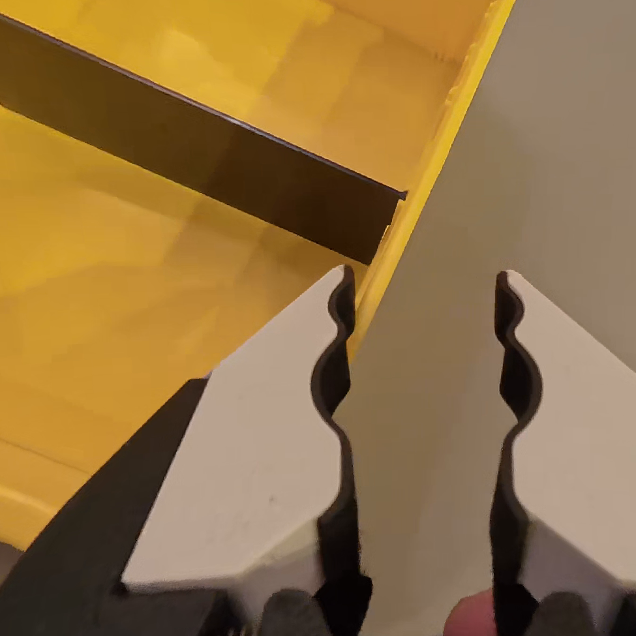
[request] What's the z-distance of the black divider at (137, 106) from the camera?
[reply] Approx. 0.21 m
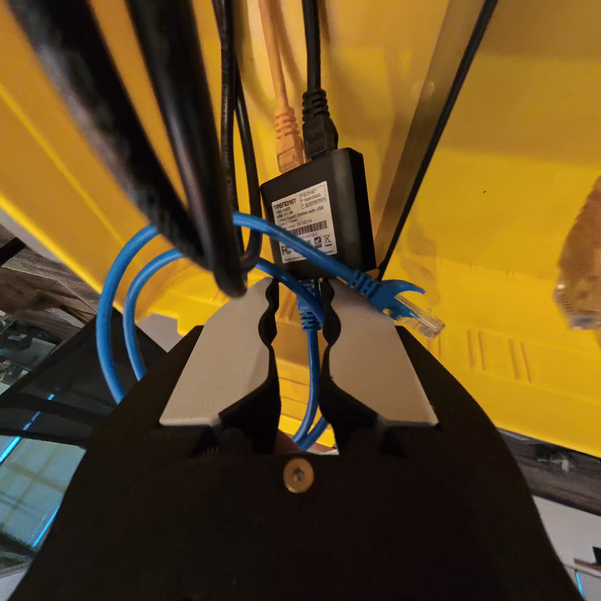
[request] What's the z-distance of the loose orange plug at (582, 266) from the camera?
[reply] Approx. 0.07 m
